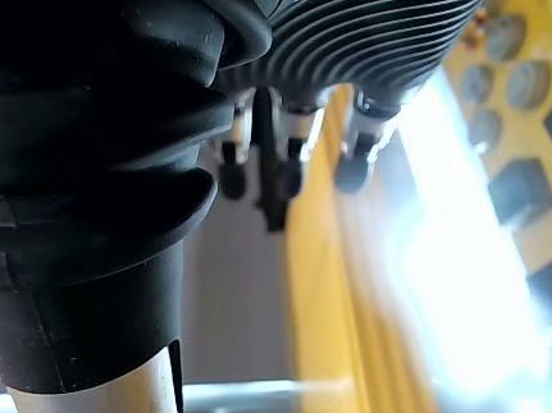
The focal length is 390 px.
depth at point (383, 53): 4.6 inches
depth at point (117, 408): 3.1 inches
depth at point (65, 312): 2.5 inches
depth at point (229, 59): 3.2 inches
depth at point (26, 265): 2.2 inches
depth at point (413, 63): 4.7 inches
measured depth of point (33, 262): 2.2 inches
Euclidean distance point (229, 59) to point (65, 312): 2.3 inches
